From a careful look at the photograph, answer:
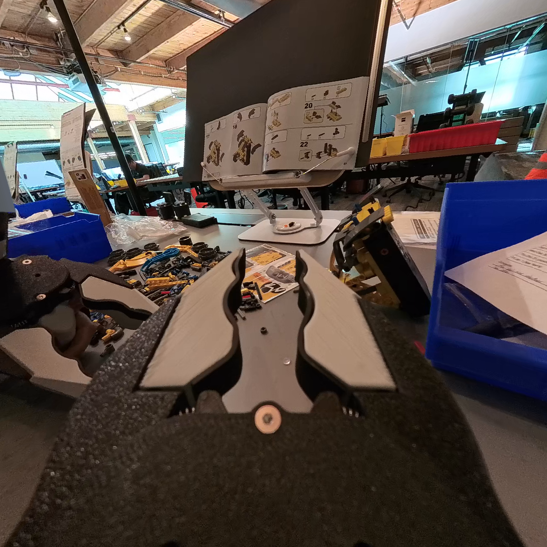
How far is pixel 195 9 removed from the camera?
360.9cm

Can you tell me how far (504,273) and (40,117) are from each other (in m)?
7.757

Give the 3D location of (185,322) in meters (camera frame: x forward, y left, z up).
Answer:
(0.082, 0.031, -0.018)

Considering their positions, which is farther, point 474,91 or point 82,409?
point 474,91

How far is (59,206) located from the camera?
5.717 ft

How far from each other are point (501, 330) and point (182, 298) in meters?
0.275

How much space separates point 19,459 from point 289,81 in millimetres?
569

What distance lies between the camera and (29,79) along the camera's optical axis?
15.501 ft

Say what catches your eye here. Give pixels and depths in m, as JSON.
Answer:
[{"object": "sticker sheet", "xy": [271, 273], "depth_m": 0.392}, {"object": "open instruction booklet", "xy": [281, 130], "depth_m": 0.396}]

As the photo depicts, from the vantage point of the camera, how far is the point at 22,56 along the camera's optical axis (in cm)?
419.0

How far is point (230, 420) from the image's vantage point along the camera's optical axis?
52 mm

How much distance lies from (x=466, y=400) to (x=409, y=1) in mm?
7350

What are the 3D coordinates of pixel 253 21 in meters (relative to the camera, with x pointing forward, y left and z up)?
(0.426, 0.037, 0.467)

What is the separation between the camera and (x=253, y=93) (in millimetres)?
439

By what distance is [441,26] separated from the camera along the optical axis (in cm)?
445.4

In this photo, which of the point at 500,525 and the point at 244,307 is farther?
the point at 244,307

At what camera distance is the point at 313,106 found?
0.369m

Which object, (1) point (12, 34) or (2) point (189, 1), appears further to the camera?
(1) point (12, 34)
